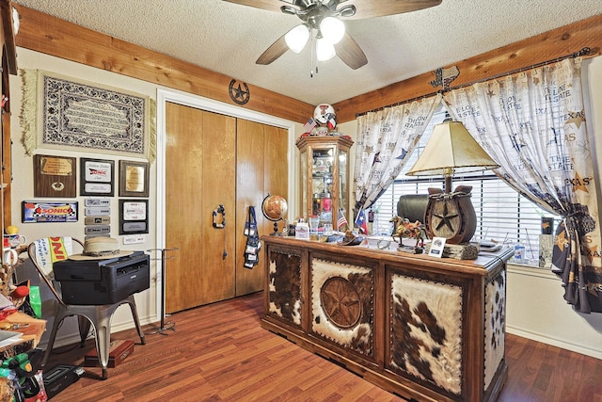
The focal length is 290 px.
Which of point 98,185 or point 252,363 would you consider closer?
point 252,363

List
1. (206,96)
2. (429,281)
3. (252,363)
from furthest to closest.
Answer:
(206,96), (252,363), (429,281)

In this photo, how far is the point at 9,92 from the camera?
2.13m

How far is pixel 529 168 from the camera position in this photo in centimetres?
251

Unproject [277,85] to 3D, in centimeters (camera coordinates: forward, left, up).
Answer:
(369, 29, 147)

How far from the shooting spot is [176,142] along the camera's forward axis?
122 inches

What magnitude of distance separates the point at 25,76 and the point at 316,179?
2948 mm

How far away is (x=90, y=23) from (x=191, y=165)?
1445 millimetres

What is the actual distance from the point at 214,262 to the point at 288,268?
4.21ft

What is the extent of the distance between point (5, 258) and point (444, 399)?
266 cm

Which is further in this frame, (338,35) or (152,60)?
(152,60)

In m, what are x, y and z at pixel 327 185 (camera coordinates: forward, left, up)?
(3.89, -0.36, 0.20)

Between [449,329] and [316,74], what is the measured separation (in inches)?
111

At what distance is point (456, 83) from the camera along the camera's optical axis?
303 centimetres

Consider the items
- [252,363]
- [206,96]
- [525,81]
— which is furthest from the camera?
[206,96]

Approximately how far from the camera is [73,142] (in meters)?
2.46

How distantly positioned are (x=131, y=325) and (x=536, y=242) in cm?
386

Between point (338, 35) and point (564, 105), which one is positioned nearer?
point (338, 35)

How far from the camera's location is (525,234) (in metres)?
2.72

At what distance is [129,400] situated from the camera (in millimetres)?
1742

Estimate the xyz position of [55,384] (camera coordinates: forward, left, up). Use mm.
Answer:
(1776, 1494, -1119)

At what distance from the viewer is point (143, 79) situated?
9.32 ft

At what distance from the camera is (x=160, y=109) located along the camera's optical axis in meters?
2.95
